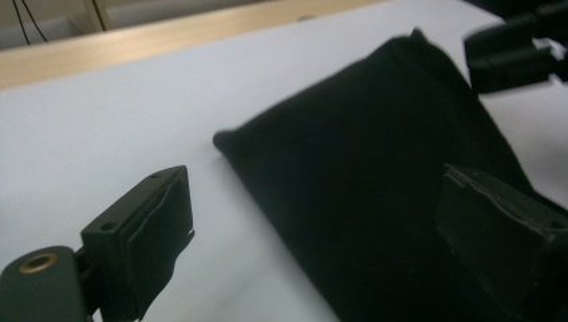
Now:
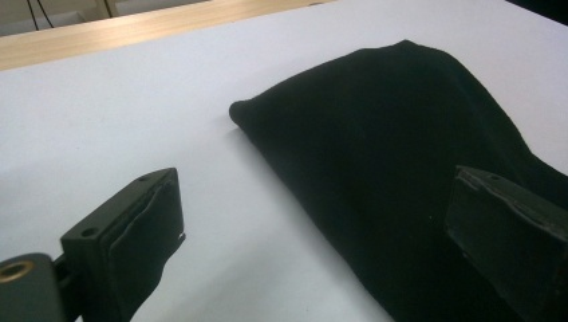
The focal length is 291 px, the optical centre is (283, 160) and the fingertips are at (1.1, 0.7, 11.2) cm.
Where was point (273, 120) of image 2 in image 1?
[255, 149]
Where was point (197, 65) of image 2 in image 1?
[184, 86]
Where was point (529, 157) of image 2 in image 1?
[517, 172]
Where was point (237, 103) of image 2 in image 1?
[220, 132]
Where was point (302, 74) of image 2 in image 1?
[288, 97]
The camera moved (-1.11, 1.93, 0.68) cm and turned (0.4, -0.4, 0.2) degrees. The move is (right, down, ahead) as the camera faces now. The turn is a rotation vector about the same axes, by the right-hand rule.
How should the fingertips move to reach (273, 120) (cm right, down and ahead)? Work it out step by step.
Same point in image 1: (255, 149)
Lens distortion: small
Without the rotation = (255, 149) rotated by (-0.4, 0.4, -0.2) degrees = (257, 151)
Parallax in y = 151 − 120 = 31 px
Pixels from centre = 151 − 160 = -9 px
Depth = (focal length × move down − pixels from centre × move ahead) / parallax = (291 × 1.93 − (-9) × 0.68) / 31 = (561.63 − (-6.12)) / 31 = 567.75 / 31 = 18.3 cm
Right of the camera = (x − centre x) × depth / focal length = (273 − 283) × 18.3 / 291 = -0.6 cm
Down from the camera = (y − centre y) × depth / focal length = (120 − 160) × 18.3 / 291 = -2.5 cm
From the fingertips = (right, down, depth) − fingertips = (-0.6, -2.5, 18.3) − (1.1, 0.7, 11.2) = (-1.7, -3.2, 7.1) cm
Between the fingers? no
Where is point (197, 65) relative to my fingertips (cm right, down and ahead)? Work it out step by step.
Same point in image 1: (184, 86)
Lens distortion: small
Without the rotation = (184, 86) rotated by (-0.4, 0.4, -0.2) degrees = (186, 89)
Parallax in y = 89 − 65 = 24 px
Pixels from centre = 89 − 160 = -71 px
Depth = (focal length × move down − pixels from centre × move ahead) / parallax = (291 × 1.93 − (-71) × 0.68) / 24 = (561.63 − (-48.28)) / 24 = 609.91 / 24 = 25.4 cm
Right of the camera = (x − centre x) × depth / focal length = (197 − 283) × 25.4 / 291 = -7.5 cm
Down from the camera = (y − centre y) × depth / focal length = (65 − 160) × 25.4 / 291 = -8.3 cm
From the fingertips = (right, down, depth) − fingertips = (-7.5, -8.3, 25.4) − (1.1, 0.7, 11.2) = (-8.6, -9.0, 14.2) cm
Between the fingers? no
